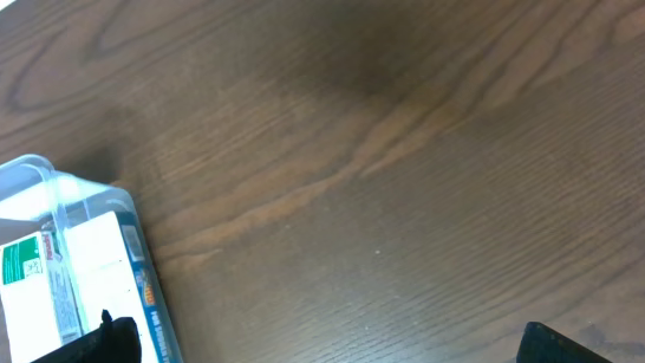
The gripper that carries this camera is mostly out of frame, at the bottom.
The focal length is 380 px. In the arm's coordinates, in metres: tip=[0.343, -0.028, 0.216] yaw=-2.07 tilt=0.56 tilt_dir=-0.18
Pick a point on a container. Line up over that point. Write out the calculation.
Container: at (23, 199)
Spot straight below the gripper: (383, 281)
Gap right in the image ≈ -0.298 m
Gap up in the image ≈ 0.068 m
Image right, in the arm's axes = (cos(yaw), sin(yaw)) = (cos(-2.07), sin(-2.07)) = (-0.479, -0.878)
Image up, in the arm's axes = (-sin(yaw), cos(yaw)) = (0.878, -0.479)
Move = gap right * image right + gap up * image up = -0.298 * (-0.479, -0.878) + 0.068 * (0.878, -0.479) = (0.202, 0.229) m
Target = tip + move = (0.343, -0.028) + (0.202, 0.229) = (0.545, 0.201) m
Length of the move = sqrt(0.202^2 + 0.229^2) = 0.305 m
Lined up before the move (within 0.02 m)? 0.305 >= 0.02, so no
